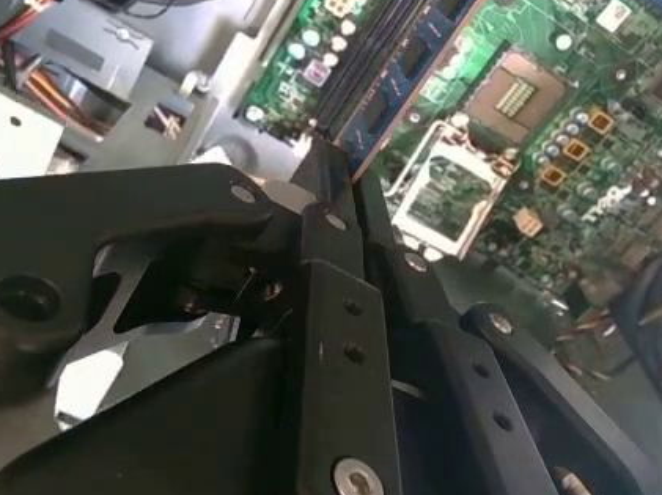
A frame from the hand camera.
Report the depth value at pixel (291, 373). Answer: Pixel (291, 373) sits about 7.9 centimetres away.
Report the depth value at pixel (582, 428). Answer: Pixel (582, 428) sits about 9.7 centimetres away.
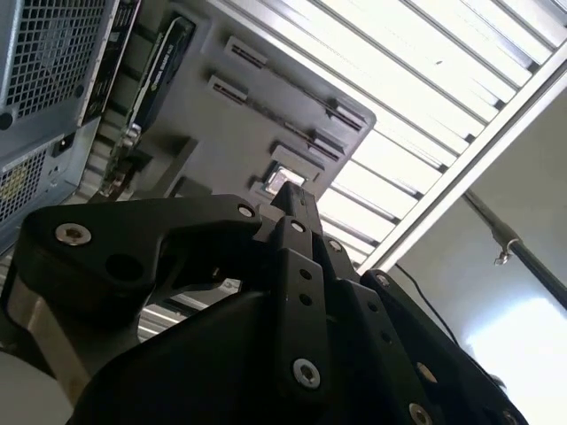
Report the depth value at pixel (385, 379). Answer: Pixel (385, 379) sits about 6.8 centimetres away.
Report the depth value at pixel (269, 234). Answer: Pixel (269, 234) sits about 11.5 centimetres away.
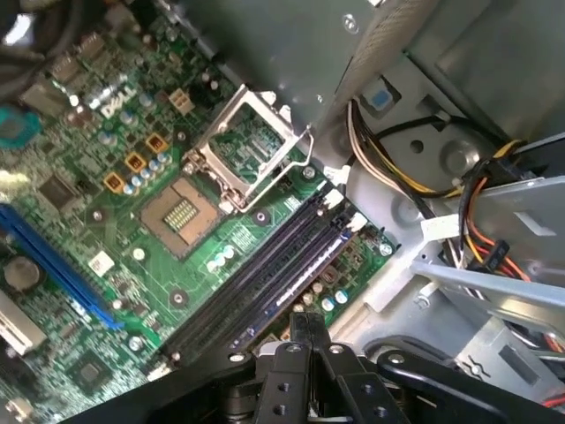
Report the depth value at pixel (335, 144). Answer: Pixel (335, 144) sits about 24.4 centimetres away.
Report the depth value at pixel (267, 12). Answer: Pixel (267, 12) sits about 14.3 centimetres away.
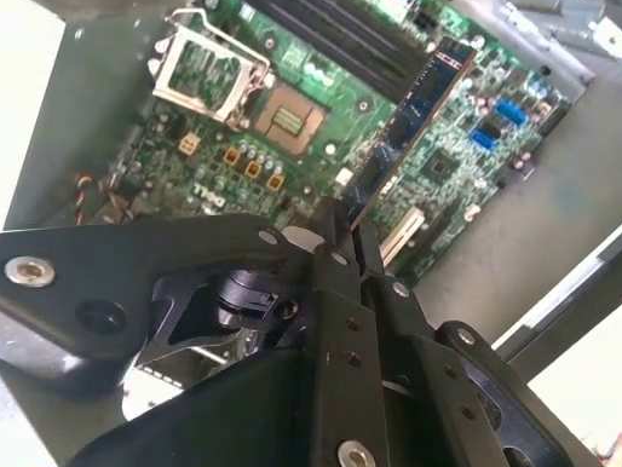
Report the depth value at pixel (511, 190). Answer: Pixel (511, 190) sits about 34.2 centimetres away.
Report the depth value at pixel (22, 306). Answer: Pixel (22, 306) sits about 6.6 centimetres away.
